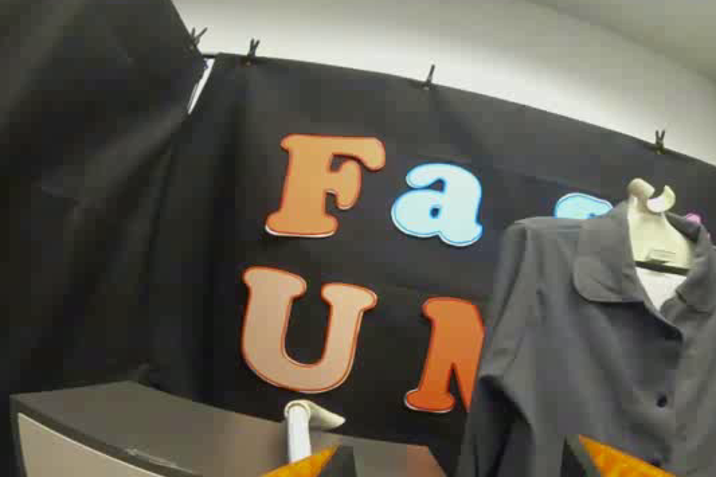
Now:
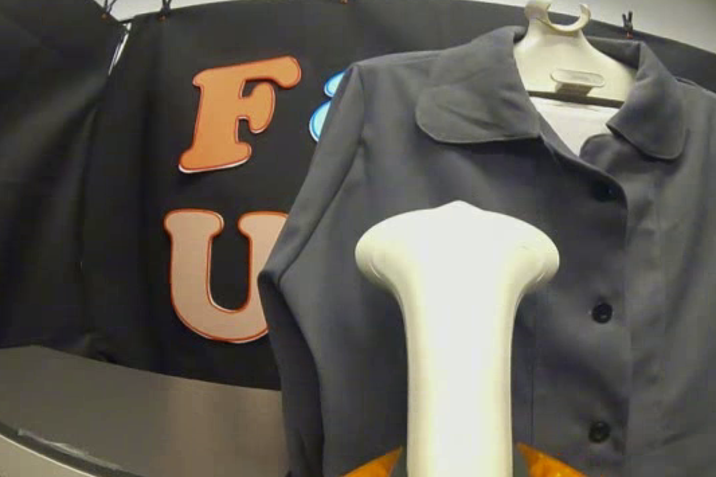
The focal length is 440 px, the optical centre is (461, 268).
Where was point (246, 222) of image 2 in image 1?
[329, 290]
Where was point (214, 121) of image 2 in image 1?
[302, 189]
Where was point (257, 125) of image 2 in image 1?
[343, 202]
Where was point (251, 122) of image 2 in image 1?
[338, 198]
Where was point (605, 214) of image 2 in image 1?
[669, 347]
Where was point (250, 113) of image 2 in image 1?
[337, 188]
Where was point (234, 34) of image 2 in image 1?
[320, 99]
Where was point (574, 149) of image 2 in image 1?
[658, 308]
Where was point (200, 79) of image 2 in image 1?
[290, 143]
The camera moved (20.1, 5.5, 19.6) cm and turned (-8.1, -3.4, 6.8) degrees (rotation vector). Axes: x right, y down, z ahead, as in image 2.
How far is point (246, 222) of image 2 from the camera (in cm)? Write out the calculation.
Match in image 1: (329, 290)
Lens distortion: too large to triangulate
Depth by eye ≈ 88.6 cm
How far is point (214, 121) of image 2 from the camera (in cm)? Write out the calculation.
Match in image 1: (302, 189)
Lens distortion: too large to triangulate
Depth by eye ≈ 88.9 cm
